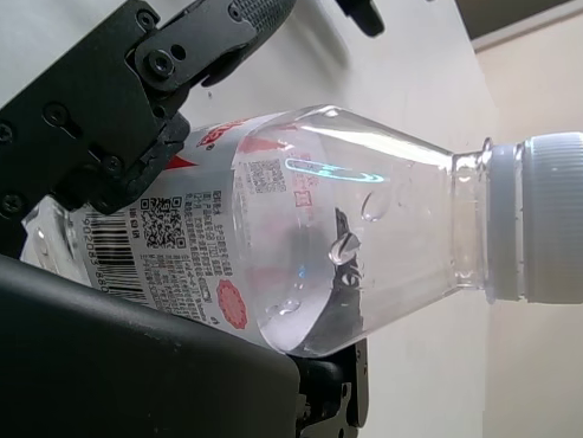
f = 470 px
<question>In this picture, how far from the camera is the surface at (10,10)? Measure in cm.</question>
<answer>18.7 cm</answer>
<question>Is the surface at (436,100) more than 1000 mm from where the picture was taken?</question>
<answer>no</answer>
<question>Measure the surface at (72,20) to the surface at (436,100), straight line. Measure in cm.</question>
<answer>52.7 cm</answer>
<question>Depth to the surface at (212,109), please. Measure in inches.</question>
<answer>10.8 in</answer>
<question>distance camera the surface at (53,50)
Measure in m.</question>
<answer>0.200 m</answer>
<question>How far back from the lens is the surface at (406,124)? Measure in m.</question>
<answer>0.540 m</answer>
